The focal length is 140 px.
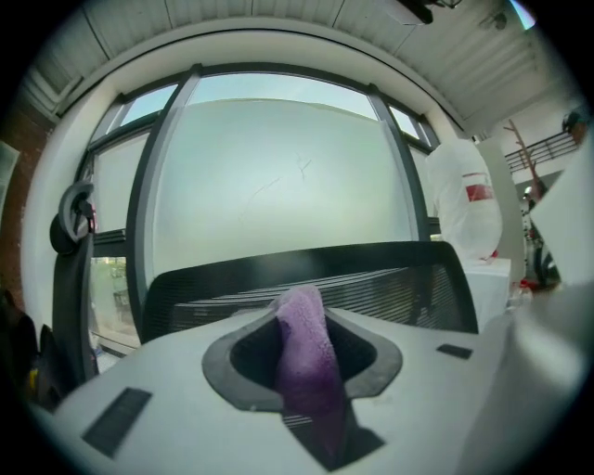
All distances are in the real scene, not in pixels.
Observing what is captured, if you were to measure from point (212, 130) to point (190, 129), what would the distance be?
0.508 feet

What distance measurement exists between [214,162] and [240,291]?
773 mm

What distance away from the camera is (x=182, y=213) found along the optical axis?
57.2cm

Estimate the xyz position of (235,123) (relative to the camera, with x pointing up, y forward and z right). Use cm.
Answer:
(69.2, 67.1, -38.5)

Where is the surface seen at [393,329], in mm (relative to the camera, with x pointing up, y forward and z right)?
(-46, 53, 47)

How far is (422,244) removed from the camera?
0.186 m

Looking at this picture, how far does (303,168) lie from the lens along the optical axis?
0.727 meters

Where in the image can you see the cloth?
(306,361)

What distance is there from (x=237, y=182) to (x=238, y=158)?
148 millimetres

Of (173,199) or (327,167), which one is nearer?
(173,199)

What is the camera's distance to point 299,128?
2.473ft

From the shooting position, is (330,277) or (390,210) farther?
(390,210)

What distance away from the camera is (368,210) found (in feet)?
2.608

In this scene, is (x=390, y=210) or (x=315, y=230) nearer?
(x=315, y=230)

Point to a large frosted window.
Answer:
(279, 175)

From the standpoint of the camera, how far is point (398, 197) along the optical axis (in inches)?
34.57

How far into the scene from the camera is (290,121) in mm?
746

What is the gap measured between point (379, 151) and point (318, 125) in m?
0.497

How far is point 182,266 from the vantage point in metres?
0.554
